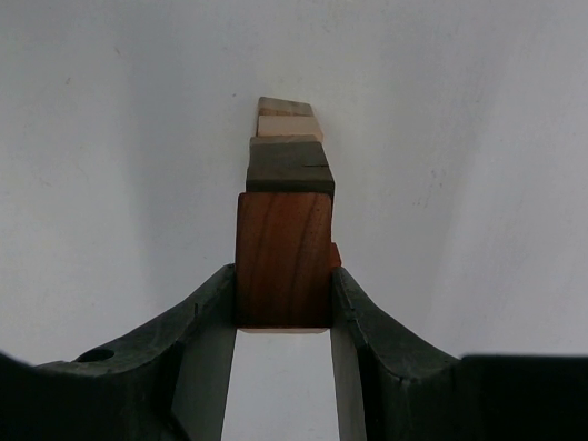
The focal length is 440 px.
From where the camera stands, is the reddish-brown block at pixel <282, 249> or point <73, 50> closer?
The reddish-brown block at pixel <282, 249>
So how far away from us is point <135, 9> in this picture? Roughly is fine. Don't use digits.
Twenty-two centimetres
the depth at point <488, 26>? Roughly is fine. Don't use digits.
Twenty-four centimetres
